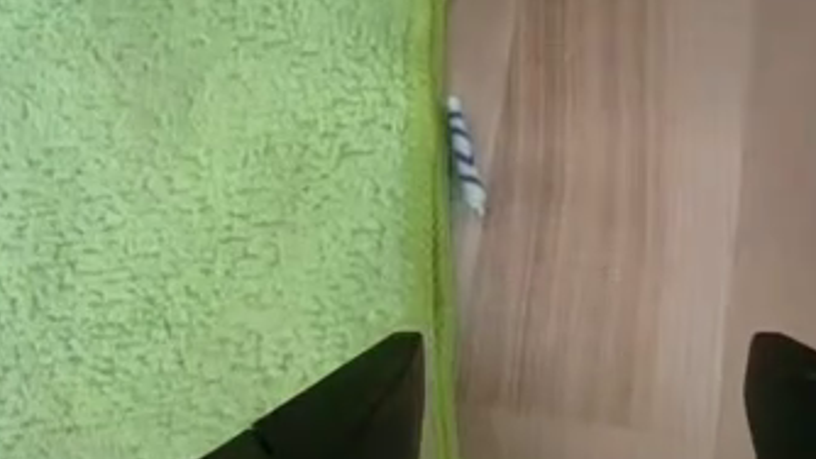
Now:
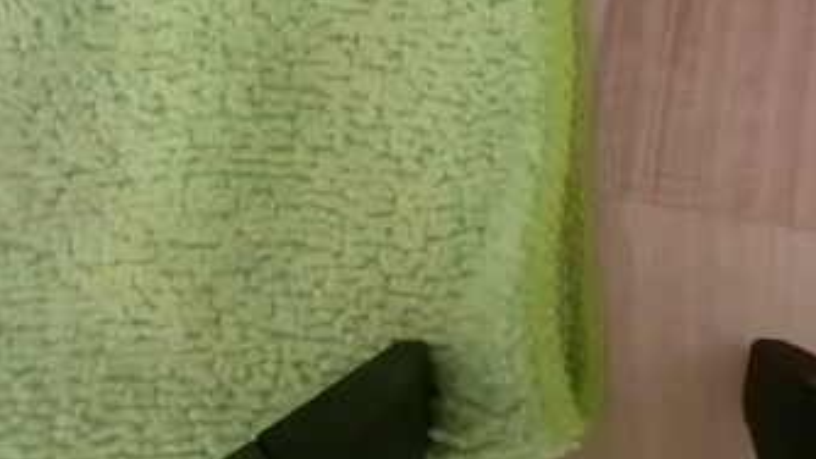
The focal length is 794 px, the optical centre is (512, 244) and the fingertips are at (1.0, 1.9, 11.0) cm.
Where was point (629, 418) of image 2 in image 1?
out of view
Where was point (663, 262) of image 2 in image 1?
[523, 456]
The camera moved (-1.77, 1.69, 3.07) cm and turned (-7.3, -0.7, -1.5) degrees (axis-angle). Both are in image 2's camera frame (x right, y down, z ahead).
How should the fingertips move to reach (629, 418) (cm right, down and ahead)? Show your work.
In image 1: out of view, so can't triangulate
Estimated depth ≈ 10.8 cm
Right of the camera = (x − centre x) × depth / focal length = (629 − 512) × 10.8 / 794 = 1.6 cm
Down from the camera = (y − centre y) × depth / focal length = (418 − 244) × 10.8 / 794 = 2.4 cm
From the fingertips = (right, down, depth) − fingertips = (1.6, 2.4, 10.8) − (1.0, 1.9, 11.0) = (0.6, 0.5, -0.2) cm
If I closed now, would that point be between the fingertips? yes
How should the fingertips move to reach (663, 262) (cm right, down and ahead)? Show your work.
In image 1: (523, 456)
Lens distortion: small
With the camera's turn undone = (523, 456) rotated by (7.3, 0.7, 1.5) degrees = (528, 351)
Parallax in x = 528 − 663 = -135 px
Pixels from centre = 528 − 512 = 16 px
Depth = (focal length × move right − pixels from centre × move ahead) / parallax = (794 × (-1.77) − 16 × 3.07) / (-135) = (-1405.38 − 49.12) / (-135) = -1454.5 / (-135) = 10.8 cm
Right of the camera = (x − centre x) × depth / focal length = (663 − 512) × 10.8 / 794 = 2.1 cm
Down from the camera = (y − centre y) × depth / focal length = (262 − 244) × 10.8 / 794 = 0.2 cm
From the fingertips = (right, down, depth) − fingertips = (2.1, 0.2, 10.8) − (1.0, 1.9, 11.0) = (1.1, -1.7, -0.2) cm
If I closed now, would that point be between the fingertips? maybe
